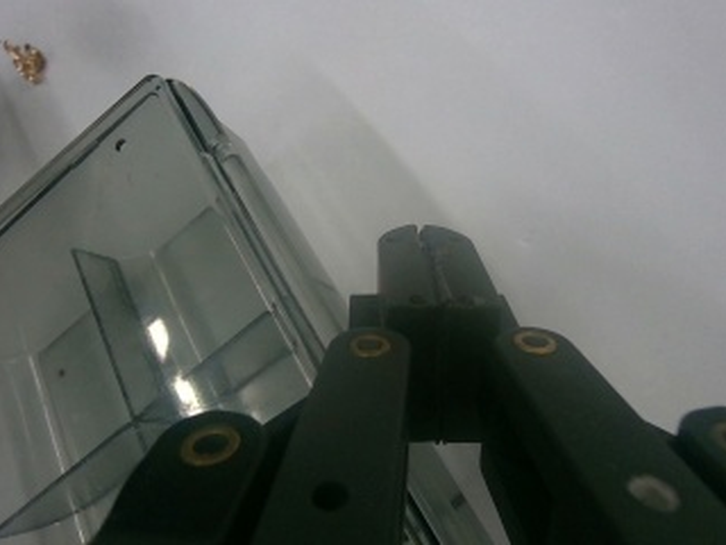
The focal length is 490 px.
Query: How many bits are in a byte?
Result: Eight
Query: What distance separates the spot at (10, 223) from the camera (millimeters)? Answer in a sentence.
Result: The depth is 207 millimeters.
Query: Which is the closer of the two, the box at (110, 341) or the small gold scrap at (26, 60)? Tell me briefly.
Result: Looks like the box.
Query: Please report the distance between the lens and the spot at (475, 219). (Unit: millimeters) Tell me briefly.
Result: 135 millimeters from the camera.
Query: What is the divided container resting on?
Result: A plain white surface
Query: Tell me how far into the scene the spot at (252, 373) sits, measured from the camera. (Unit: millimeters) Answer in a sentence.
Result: Its depth is about 152 millimeters.
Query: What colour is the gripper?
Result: Black
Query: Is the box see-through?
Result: Yes, it's transparent
